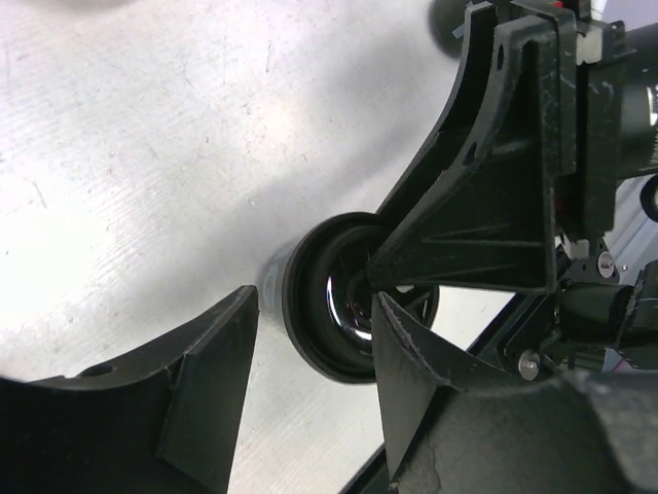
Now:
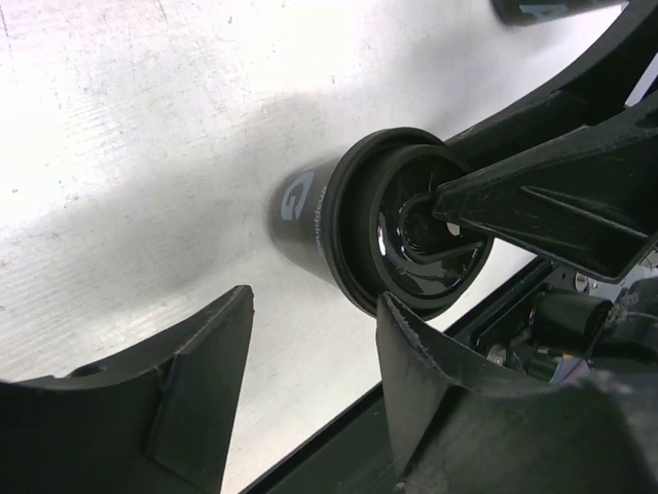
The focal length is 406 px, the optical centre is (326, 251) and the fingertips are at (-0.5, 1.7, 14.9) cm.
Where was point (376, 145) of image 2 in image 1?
[322, 234]
